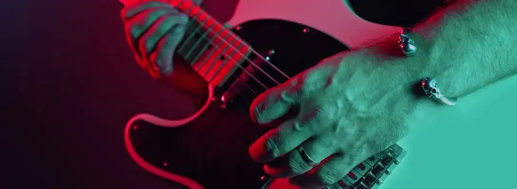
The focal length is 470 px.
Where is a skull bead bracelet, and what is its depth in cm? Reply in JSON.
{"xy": [428, 81], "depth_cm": 35.7}
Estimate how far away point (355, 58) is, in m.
0.365
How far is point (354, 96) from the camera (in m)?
0.360
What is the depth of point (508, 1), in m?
0.356
